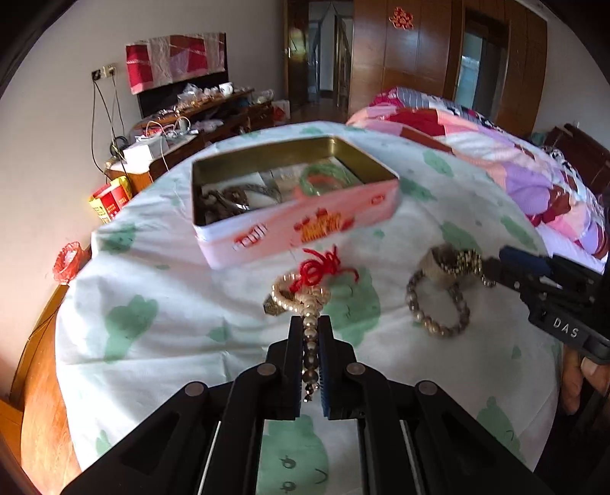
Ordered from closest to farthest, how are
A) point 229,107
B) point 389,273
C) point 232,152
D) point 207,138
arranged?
1. point 389,273
2. point 232,152
3. point 207,138
4. point 229,107

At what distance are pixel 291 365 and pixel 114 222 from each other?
0.30m

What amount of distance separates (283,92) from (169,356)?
3.37 m

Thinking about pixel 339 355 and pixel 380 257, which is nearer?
pixel 339 355

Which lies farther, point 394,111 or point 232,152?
point 394,111

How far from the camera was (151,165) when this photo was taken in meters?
0.86

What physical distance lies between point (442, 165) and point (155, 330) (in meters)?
0.45

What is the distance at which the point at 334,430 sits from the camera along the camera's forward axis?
105mm

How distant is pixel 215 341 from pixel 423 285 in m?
0.17

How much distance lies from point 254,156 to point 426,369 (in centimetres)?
29.6

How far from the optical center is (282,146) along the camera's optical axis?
0.926ft

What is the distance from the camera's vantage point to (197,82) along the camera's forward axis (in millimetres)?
1159

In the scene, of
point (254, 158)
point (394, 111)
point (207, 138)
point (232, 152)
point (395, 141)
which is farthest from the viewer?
point (207, 138)

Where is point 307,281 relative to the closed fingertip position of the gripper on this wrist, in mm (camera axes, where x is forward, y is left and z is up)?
(11, 0, 23)

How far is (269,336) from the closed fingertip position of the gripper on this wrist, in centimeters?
3.5

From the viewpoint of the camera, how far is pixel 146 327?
5.42 inches

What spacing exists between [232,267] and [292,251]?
5.3cm

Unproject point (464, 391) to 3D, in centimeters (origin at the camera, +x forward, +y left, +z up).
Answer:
(11.5, -10.7, -8.8)

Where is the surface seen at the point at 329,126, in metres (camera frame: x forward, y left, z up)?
(0.428, -0.046, 0.282)

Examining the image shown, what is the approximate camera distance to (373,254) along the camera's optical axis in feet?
0.67

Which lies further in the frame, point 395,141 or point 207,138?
point 207,138

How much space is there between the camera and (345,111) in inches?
122.86

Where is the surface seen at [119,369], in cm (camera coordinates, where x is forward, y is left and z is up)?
(11.0, 13.0, -7.4)

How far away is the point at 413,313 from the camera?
0.16 m

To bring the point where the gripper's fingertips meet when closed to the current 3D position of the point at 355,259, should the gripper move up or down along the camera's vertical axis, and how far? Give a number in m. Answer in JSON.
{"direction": "up", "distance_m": 0.037}

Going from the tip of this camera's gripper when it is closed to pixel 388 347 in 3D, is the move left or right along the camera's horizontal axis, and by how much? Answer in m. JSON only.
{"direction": "right", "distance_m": 0.055}

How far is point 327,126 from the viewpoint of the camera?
0.43 metres
